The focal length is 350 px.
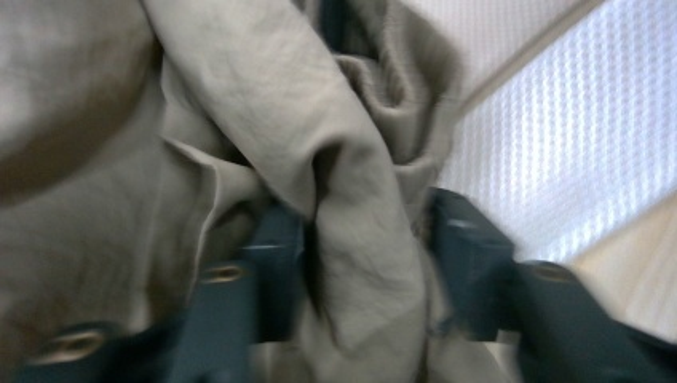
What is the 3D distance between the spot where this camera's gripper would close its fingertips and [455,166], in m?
0.07

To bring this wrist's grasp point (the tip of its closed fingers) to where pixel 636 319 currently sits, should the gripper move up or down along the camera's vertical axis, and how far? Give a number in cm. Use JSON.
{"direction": "down", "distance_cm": 4.0}

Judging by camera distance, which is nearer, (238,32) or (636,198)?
(238,32)

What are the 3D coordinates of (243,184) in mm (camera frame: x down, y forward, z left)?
(-2, 89, 24)

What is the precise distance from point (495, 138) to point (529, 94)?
0.099 feet

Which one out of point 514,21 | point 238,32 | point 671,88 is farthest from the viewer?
point 514,21

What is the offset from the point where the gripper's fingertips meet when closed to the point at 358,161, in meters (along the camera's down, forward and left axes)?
(-0.013, -0.037, 0.006)

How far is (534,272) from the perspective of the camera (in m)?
0.07

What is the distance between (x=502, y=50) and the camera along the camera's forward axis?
0.18 meters

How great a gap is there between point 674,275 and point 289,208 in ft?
0.48

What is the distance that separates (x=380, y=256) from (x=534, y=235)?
98 mm

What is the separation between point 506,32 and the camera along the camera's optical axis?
0.18 meters

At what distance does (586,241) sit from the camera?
13.7 cm

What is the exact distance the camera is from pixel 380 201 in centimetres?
7.7

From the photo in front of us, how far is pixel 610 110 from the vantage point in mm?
157

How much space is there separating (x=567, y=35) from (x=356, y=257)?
17.7 cm

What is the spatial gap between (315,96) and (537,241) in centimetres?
11.6

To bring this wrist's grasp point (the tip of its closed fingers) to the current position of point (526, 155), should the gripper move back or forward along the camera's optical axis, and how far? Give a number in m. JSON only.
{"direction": "forward", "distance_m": 0.044}

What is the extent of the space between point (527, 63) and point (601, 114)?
42 millimetres

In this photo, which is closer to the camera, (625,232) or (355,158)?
(355,158)

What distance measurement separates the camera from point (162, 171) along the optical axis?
94 mm

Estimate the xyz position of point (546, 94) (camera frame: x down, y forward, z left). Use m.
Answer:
(-0.046, 0.166, -0.102)

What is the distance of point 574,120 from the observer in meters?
0.16

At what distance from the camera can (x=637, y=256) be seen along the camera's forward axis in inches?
5.20

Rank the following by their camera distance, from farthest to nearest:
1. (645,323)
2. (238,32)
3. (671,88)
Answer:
(671,88) > (645,323) > (238,32)

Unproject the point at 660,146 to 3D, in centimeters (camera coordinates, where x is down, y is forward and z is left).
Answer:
(-1.9, 14.8, -13.9)

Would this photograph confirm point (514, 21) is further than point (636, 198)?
Yes
